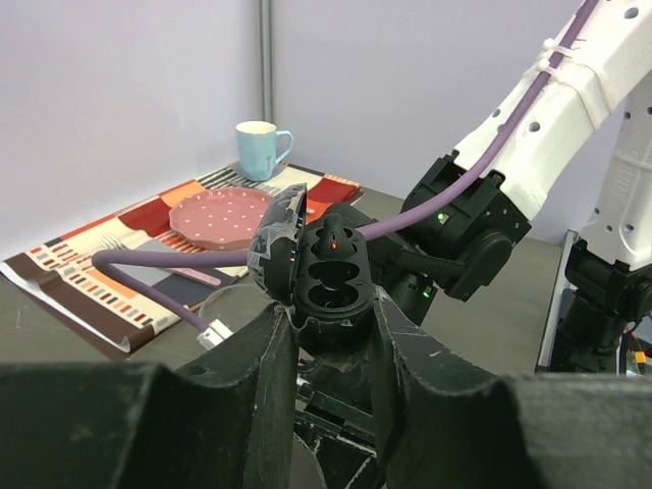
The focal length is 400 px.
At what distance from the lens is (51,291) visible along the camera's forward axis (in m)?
0.533

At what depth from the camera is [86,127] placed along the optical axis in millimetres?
652

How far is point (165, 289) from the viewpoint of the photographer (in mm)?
551

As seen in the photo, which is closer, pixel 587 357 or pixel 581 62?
pixel 581 62

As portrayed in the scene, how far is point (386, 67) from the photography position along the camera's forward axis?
2.618 feet

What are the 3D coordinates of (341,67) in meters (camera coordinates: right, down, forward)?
(0.023, -0.381, 0.851)

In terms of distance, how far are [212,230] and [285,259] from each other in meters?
0.597

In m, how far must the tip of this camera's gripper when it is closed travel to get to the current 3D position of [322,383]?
0.165

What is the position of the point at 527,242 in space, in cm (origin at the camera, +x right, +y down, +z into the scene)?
(35.6, -0.4, 72.0)

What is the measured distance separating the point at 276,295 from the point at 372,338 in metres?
0.030

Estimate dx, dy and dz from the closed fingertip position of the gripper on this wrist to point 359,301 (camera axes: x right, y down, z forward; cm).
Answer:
(0.7, -0.3, -3.4)

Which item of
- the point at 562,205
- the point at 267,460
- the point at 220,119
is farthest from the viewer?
the point at 220,119

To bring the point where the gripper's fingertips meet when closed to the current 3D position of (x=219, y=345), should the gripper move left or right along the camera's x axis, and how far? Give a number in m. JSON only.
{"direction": "left", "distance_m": 0.027}

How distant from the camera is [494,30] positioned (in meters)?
0.670

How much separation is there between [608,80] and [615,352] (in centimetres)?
37.6

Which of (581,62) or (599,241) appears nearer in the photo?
(581,62)

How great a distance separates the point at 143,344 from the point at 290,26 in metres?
0.738

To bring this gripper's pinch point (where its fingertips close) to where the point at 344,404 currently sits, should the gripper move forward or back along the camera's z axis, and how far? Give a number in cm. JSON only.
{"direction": "forward", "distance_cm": 12.8}

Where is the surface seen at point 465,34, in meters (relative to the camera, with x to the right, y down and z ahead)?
(0.236, -0.373, 0.697)

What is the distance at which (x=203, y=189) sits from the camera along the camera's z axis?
0.815 metres

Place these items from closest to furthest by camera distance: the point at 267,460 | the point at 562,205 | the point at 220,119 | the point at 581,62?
the point at 267,460 → the point at 581,62 → the point at 562,205 → the point at 220,119

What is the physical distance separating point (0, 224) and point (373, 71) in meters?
0.706

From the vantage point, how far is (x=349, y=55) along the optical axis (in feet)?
2.720

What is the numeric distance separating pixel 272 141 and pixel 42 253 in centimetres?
45.0

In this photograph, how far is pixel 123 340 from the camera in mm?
451

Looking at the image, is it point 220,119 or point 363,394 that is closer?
point 363,394

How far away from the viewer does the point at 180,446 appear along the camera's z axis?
42mm
